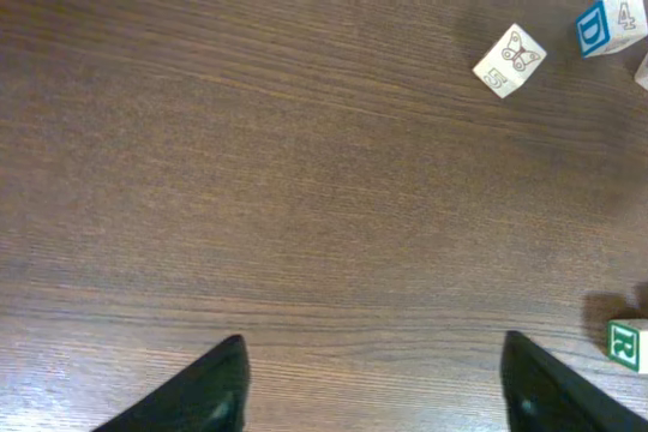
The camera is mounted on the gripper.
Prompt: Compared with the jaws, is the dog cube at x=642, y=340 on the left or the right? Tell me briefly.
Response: My answer: right.

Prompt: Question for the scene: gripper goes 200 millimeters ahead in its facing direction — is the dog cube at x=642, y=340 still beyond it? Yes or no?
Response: no

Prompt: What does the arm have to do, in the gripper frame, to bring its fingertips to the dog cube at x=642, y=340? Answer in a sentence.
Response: It's 182 millimeters to the right, 120 millimeters down and 130 millimeters forward in the gripper's frame.

